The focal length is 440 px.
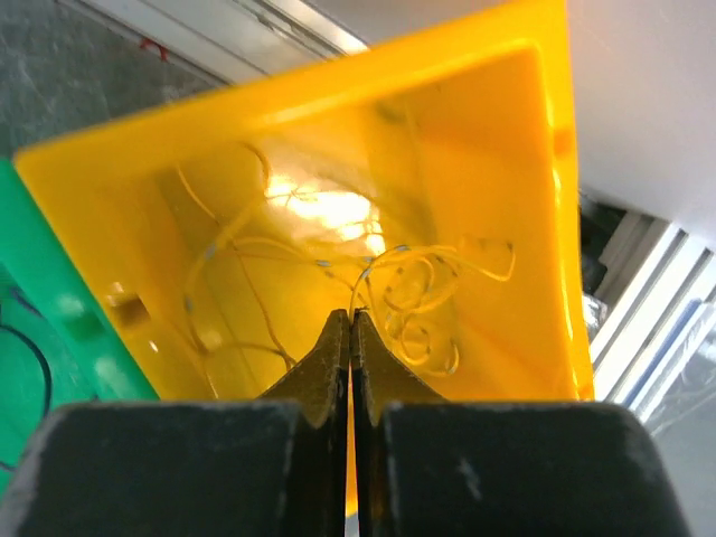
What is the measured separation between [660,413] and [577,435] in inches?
13.64

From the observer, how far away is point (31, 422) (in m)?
0.166

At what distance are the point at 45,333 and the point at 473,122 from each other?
6.52 inches

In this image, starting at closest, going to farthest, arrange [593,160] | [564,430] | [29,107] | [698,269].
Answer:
[564,430], [29,107], [593,160], [698,269]

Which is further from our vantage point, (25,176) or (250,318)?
(250,318)

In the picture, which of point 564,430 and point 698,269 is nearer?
point 564,430

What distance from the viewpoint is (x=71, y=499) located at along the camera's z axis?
0.099ft

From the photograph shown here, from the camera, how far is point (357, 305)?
0.196 metres

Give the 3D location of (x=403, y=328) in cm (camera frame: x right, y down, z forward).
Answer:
(2.2, 2.8, 20.6)

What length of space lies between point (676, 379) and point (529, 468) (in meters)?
0.342

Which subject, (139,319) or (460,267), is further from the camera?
(460,267)

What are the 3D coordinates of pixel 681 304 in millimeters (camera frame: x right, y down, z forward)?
(206, 23, 273)

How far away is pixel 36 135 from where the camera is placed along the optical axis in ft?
0.461

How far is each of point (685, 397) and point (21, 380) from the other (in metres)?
0.391

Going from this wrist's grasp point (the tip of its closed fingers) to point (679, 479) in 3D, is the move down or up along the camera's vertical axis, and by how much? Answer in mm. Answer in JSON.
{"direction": "down", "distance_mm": 149}

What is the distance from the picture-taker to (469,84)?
5.10 inches

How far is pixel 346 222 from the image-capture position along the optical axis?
18.3cm

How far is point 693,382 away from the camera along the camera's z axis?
304mm

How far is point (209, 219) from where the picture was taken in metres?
0.164

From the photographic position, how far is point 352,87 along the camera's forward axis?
9.1cm

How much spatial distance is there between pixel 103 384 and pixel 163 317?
19 mm

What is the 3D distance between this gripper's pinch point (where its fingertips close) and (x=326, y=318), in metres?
0.045

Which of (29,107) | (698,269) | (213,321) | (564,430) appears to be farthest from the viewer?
(698,269)

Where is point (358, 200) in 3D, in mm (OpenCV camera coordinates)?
(1, -28, 182)

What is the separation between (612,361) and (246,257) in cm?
23.5

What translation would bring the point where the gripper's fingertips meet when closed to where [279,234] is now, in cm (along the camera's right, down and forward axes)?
(-2.8, -3.2, 2.6)

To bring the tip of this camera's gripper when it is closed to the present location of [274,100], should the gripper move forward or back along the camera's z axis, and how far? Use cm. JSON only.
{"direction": "back", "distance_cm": 6.3}
